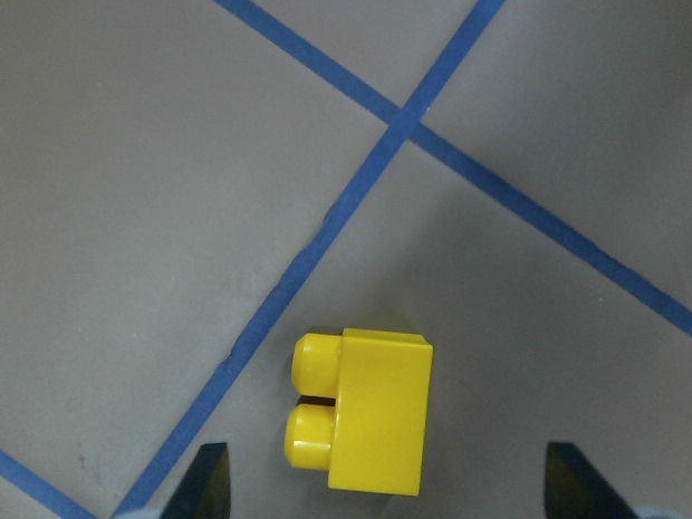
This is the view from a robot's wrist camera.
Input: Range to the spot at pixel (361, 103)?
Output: around 0.243 m
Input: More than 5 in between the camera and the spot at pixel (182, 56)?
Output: yes
